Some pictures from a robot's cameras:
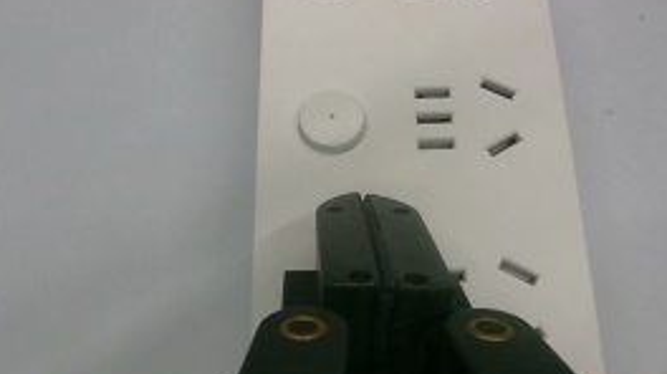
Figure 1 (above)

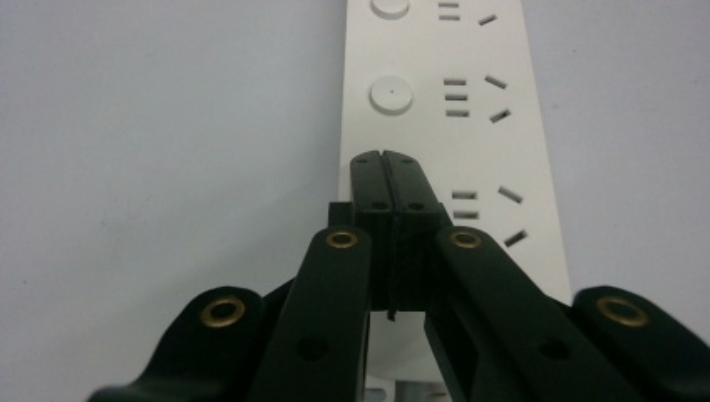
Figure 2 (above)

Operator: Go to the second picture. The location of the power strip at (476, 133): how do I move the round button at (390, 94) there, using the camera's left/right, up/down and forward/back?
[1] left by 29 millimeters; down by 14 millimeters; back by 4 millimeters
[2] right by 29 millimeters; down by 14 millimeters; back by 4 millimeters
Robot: [2]
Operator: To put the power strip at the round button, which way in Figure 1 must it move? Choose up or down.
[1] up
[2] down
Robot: [2]
